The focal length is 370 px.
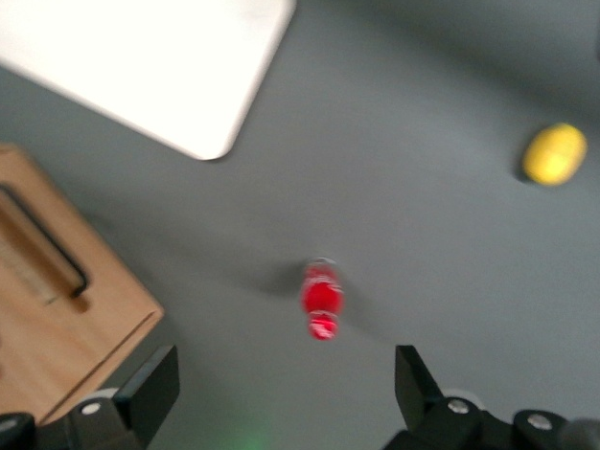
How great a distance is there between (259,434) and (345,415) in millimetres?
160

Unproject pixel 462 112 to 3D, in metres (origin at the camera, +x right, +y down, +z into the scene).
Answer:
(0.238, -0.165, 0.535)

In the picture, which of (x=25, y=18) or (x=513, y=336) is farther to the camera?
(x=513, y=336)

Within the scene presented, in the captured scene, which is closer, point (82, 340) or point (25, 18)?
point (82, 340)

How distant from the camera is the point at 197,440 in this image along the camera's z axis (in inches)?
26.22

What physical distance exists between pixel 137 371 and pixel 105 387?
639 millimetres

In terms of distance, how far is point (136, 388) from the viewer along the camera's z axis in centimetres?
10.9

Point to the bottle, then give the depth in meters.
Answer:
(320, 298), 0.460 meters

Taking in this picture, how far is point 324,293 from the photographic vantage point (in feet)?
1.536

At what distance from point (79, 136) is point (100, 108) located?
0.054 m

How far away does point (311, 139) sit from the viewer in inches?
21.52

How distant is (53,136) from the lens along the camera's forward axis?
1.806 feet

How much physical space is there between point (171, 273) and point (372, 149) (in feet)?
1.217

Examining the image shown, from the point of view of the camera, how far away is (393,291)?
59.7cm

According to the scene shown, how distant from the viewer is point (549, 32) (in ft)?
1.673

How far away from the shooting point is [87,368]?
1.377ft

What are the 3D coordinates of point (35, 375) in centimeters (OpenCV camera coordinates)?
(-26.2, 15.0, 36.6)

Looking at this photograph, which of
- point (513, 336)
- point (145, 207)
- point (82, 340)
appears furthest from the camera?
point (513, 336)
